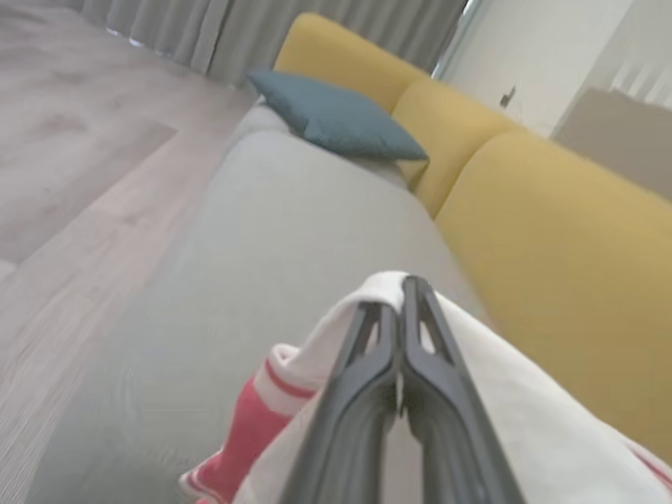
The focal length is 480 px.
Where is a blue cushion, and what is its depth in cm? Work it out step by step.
Location: (336, 116)
Edges: (255, 89), (425, 151)
Apparent size = sqrt((425 - 255)^2 + (151 - 89)^2) = 181 px
Actual size: about 58.4 cm
Depth = focal length * actual size / apparent size = 480 * 58.4 / 181 = 154.9 cm
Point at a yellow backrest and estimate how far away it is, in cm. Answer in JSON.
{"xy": [654, 290], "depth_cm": 67.0}
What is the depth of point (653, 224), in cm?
76.0
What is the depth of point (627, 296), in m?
0.707
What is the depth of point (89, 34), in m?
2.660
